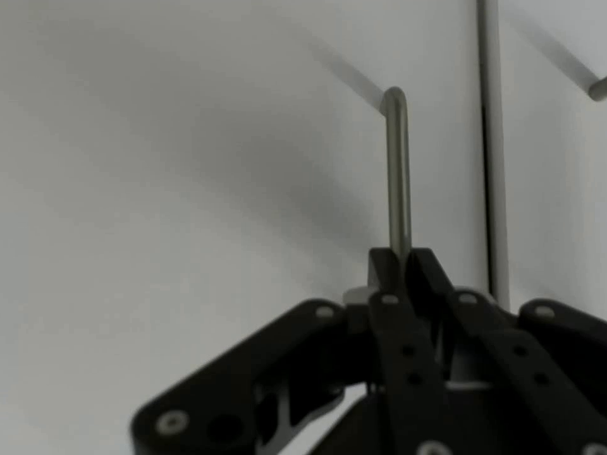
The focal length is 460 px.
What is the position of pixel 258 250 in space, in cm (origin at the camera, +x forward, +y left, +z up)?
(20.2, 1.9, -1.0)

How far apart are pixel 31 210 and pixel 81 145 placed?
0.120 ft

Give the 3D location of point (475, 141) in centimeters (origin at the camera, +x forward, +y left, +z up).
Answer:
(19.8, -7.4, 3.7)

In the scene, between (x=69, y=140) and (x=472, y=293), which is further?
(x=69, y=140)

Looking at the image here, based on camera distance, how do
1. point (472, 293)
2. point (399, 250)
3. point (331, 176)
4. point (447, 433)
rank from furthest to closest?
point (331, 176) > point (399, 250) > point (472, 293) > point (447, 433)

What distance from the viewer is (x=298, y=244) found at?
201 mm

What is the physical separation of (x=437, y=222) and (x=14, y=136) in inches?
7.58

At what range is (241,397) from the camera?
9.1cm

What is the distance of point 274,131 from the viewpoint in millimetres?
205

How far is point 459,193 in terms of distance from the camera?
0.647 feet

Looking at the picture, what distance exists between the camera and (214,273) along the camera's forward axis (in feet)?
0.665

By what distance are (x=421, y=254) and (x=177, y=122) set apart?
0.123 m

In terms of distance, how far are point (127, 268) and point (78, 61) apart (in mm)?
97

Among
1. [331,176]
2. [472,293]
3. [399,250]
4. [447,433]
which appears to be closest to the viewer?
[447,433]

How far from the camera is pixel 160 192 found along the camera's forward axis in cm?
20.7

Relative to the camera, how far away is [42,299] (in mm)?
207

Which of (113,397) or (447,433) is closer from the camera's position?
(447,433)

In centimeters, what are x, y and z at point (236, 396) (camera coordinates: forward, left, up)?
(9.1, 1.3, -3.3)

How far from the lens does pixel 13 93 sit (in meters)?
0.215

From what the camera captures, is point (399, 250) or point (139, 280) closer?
point (399, 250)

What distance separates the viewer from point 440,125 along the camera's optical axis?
0.655 feet

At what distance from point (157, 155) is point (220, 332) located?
0.272ft

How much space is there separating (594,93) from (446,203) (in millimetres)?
72
